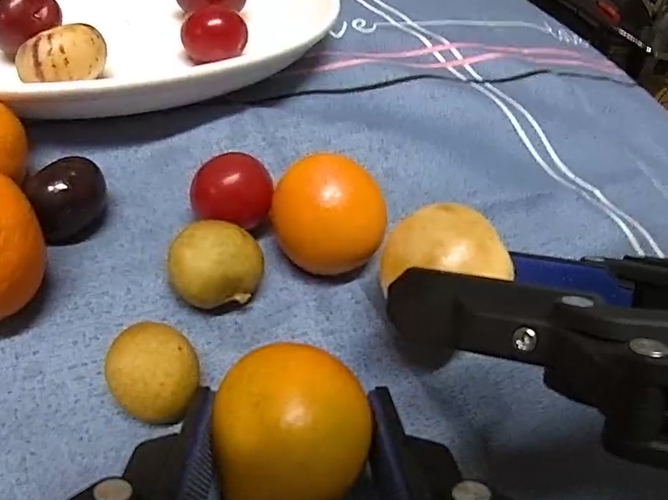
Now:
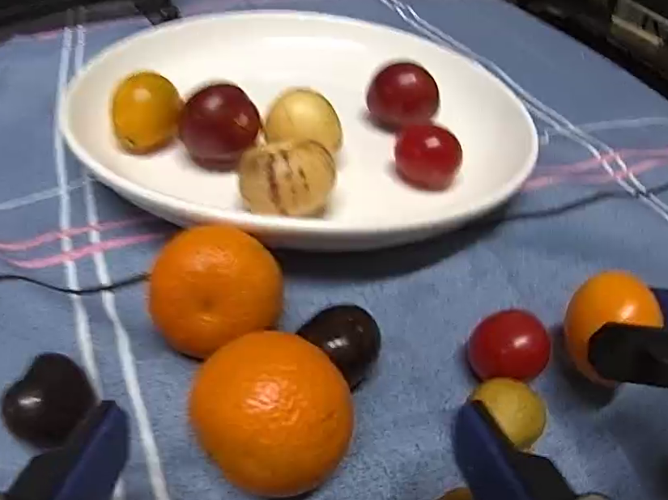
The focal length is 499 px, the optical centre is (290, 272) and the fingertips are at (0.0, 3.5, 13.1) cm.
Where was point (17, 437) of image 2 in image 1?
out of view
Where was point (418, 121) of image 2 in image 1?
[214, 8]
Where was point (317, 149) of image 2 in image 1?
[83, 29]
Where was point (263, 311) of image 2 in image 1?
out of view
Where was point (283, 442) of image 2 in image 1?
out of view
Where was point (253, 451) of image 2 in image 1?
out of view
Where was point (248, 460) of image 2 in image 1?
out of view
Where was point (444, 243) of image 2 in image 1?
[211, 111]
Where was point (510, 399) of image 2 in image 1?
[207, 234]
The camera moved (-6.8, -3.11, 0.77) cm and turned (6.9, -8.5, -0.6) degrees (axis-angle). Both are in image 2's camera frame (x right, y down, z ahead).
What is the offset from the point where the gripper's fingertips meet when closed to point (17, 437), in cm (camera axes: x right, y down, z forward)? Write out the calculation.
Same point in image 1: out of view, so can't triangulate
Depth ≈ 12.7 cm
Right of the camera ≈ -8.2 cm
Down from the camera ≈ 4.9 cm
From the fingertips = (right, down, depth) - fingertips = (-8.2, 4.9, 12.7) - (0.0, 3.5, 13.1) = (-8.2, 1.4, -0.4) cm
If I closed now, would that point be between the fingertips? no
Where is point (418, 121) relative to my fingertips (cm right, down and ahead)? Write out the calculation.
Same point in image 1: (214, 8)
Lens distortion: too large to triangulate
Depth ≈ 25.5 cm
Right of the camera ≈ 6.9 cm
Down from the camera ≈ -8.2 cm
From the fingertips = (right, down, depth) - fingertips = (6.9, -8.2, 25.5) - (0.0, 3.5, 13.1) = (6.9, -11.7, 12.4) cm
If I closed now, would that point be between the fingertips? no
